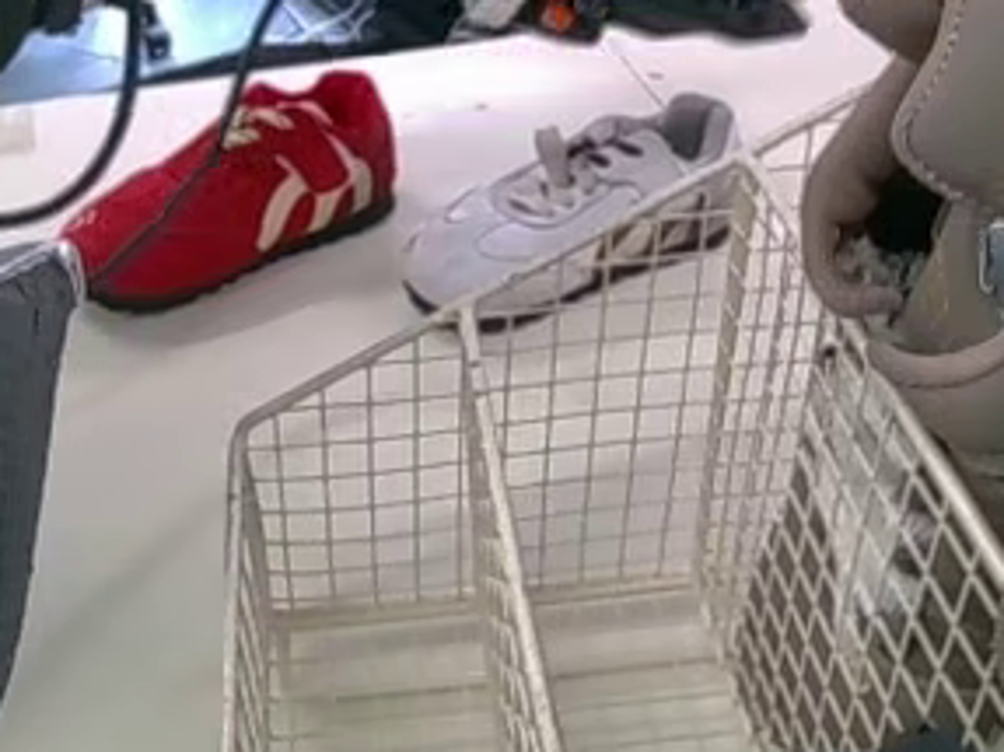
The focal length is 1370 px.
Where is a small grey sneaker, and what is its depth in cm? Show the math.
Position in the image: (589, 190)
Edge pixels: (406, 275), (735, 147)
Span in the image = sqrt((735 - 406)^2 + (275 - 147)^2) = 353 px
Actual span: about 15.3 cm
Distance from the camera = focal length * actual span / span in the image = 1370 * 15.3 / 353 = 59.4 cm
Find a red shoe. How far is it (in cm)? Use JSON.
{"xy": [299, 180], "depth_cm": 59.9}
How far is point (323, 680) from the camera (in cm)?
43.5
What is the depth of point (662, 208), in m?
0.372
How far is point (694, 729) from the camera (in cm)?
41.5
